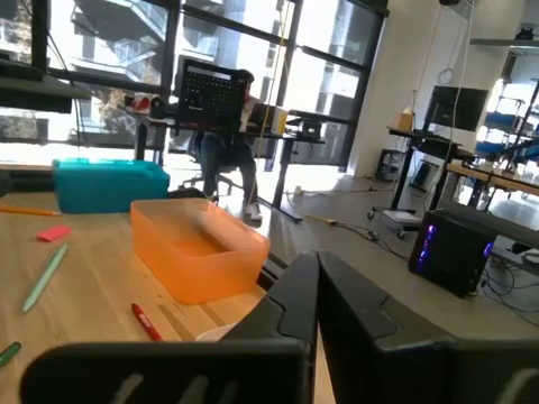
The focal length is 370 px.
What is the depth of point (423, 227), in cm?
280.4
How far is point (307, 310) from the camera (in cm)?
6.9
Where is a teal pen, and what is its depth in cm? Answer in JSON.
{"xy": [57, 257], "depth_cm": 45.8}
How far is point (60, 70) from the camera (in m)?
3.129
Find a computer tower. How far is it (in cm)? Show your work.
Position in the image: (454, 245)
Edge pixels: (437, 284), (462, 223)
Apparent size = sqrt((462 - 437)^2 + (284 - 223)^2) = 66 px
Physical size: about 50.2 cm
Depth = focal length * physical size / apparent size = 370 * 50.2 / 66 = 281.4 cm
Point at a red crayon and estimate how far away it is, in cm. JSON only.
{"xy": [147, 326], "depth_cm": 36.9}
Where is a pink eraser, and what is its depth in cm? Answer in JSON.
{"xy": [57, 231], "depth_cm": 52.7}
